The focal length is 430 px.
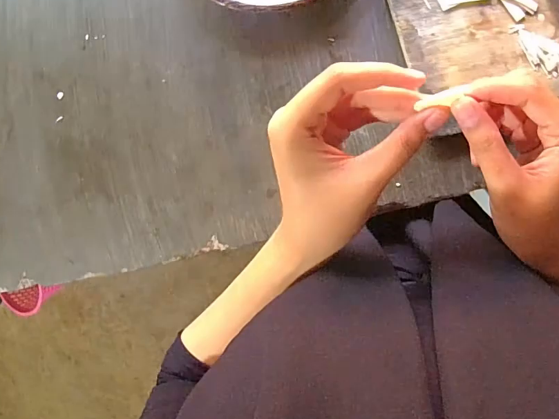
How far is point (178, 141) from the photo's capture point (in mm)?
410

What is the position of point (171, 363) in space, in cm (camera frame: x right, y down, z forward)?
(-10.2, 13.6, 36.0)

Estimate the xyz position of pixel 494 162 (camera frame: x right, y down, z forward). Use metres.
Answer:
(0.109, -0.024, 0.198)

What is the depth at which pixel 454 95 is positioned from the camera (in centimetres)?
20.4

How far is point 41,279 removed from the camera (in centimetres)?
47.1

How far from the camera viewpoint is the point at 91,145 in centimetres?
42.5

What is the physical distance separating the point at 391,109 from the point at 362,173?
0.039 metres

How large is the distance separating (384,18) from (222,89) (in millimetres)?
167

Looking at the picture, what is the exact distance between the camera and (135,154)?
418 millimetres

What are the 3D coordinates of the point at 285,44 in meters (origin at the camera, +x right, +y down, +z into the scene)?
(0.001, -0.153, 0.378)

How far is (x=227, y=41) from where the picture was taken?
1.258ft

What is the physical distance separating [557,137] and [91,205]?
0.432 meters

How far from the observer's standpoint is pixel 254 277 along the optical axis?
0.968 ft

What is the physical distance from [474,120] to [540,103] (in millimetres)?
37

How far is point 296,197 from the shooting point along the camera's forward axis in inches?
9.44

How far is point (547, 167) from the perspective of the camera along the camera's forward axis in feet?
0.631
